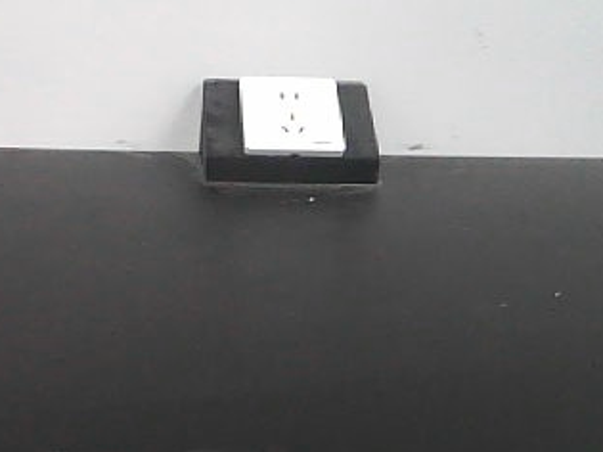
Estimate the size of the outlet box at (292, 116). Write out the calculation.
True span ≈ 8.5 cm
Endpoints: (242, 116), (341, 116)
Span in the image = 341 − 242 = 99 px
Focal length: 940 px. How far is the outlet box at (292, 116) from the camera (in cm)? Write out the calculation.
Depth = focal length × true span ÷ span in the image = 940 × 8.5 ÷ 99 = 80.7 cm
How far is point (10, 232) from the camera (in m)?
0.676
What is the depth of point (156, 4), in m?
0.820
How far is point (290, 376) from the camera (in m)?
0.503
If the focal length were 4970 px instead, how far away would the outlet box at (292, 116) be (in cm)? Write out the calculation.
Depth = focal length × true span ÷ span in the image = 4970 × 8.5 ÷ 99 = 426.7 cm
